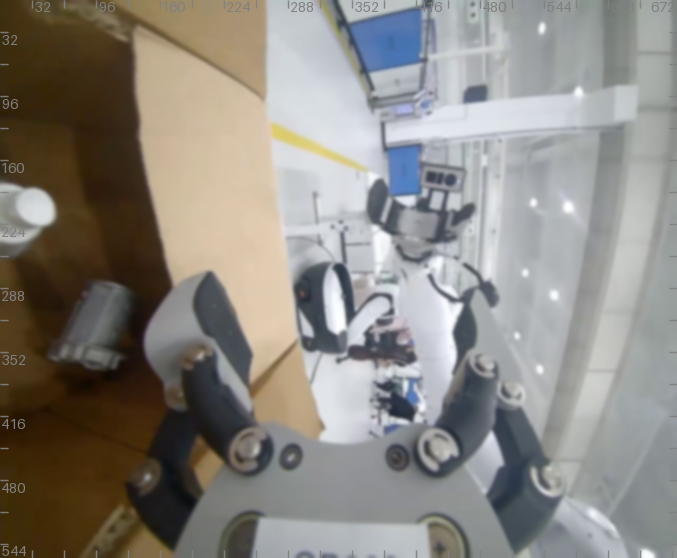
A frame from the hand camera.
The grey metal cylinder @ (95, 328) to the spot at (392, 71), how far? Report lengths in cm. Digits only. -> 549
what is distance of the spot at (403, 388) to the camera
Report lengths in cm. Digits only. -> 559
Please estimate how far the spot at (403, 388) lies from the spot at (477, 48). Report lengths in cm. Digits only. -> 750
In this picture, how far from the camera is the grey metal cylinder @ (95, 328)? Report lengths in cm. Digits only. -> 19
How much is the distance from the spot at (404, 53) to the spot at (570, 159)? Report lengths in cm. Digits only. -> 493
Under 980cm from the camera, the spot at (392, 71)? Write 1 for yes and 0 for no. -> 1
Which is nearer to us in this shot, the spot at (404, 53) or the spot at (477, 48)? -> spot at (404, 53)
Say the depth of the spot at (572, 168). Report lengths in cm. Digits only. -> 565
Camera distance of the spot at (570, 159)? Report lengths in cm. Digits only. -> 564
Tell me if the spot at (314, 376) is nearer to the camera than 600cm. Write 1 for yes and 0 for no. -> 1
